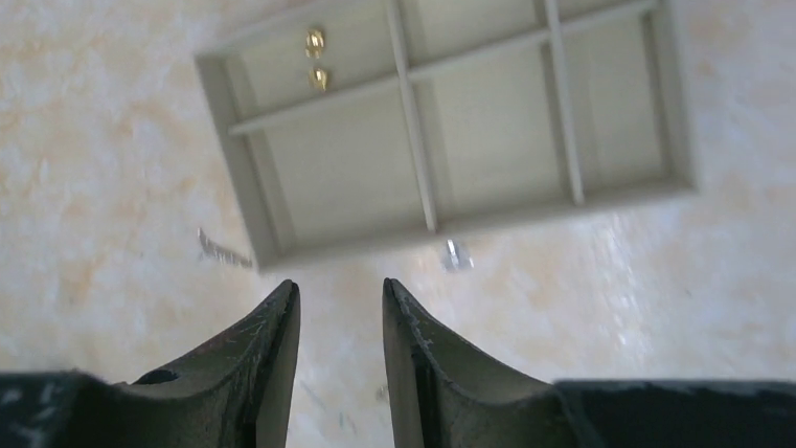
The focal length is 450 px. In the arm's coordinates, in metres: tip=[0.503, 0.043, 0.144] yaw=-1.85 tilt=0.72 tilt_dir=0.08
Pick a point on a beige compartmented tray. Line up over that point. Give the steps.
Beige compartmented tray: pixel (498, 115)
Spot straight below the gripper: (405, 223)
Offset right in the image ≈ 0.047 m
Offset up in the image ≈ 0.060 m
Image right, in the arm's axes = (cos(yaw), sin(yaw)) = (cos(-1.85), sin(-1.85)) = (-0.276, -0.961)
Image up, in the arm's axes = (-sin(yaw), cos(yaw)) = (0.961, -0.276)
Move = offset right · image right + offset up · image up = 0.047 · (-0.276, -0.961) + 0.060 · (0.961, -0.276) = (0.045, -0.062) m
New position = tip + move = (0.503, 0.043) + (0.045, -0.062) = (0.548, -0.019) m
Length of the move = √(0.045² + (-0.062)²) = 0.077 m
Lined up already (within 0.02 m)? 0.077 ≥ 0.02, so no
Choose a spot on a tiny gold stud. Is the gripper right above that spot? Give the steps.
Tiny gold stud: pixel (314, 34)
Spot straight below the gripper: (405, 223)
Offset right in the image ≈ -0.052 m
Offset up in the image ≈ 0.104 m
Image right, in the arm's axes = (cos(yaw), sin(yaw)) = (cos(-1.85), sin(-1.85)) = (-0.276, -0.961)
Image up, in the arm's axes = (-sin(yaw), cos(yaw)) = (0.961, -0.276)
Move = offset right · image right + offset up · image up = -0.052 · (-0.276, -0.961) + 0.104 · (0.961, -0.276) = (0.114, 0.021) m
New position = tip + move = (0.503, 0.043) + (0.114, 0.021) = (0.617, 0.064) m
Length of the move = √(0.114² + 0.021²) = 0.116 m
Lined up (within 0.02 m)? 0.116 ≥ 0.02, so no
